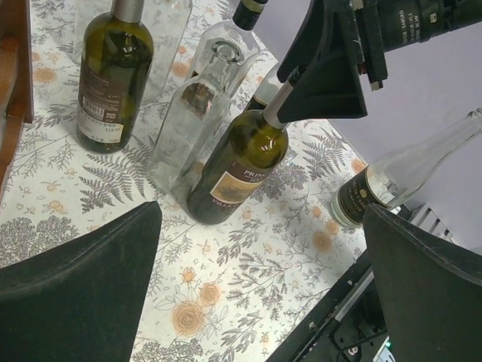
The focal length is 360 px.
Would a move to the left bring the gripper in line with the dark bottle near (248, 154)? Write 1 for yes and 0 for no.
1
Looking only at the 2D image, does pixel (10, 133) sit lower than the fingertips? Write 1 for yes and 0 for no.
0.
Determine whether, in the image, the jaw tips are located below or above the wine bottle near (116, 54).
The jaw tips appear below the wine bottle near (116, 54) in the image.
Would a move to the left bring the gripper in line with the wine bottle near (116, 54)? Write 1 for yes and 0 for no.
1
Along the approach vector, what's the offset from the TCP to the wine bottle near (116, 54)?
24.9 cm or so.
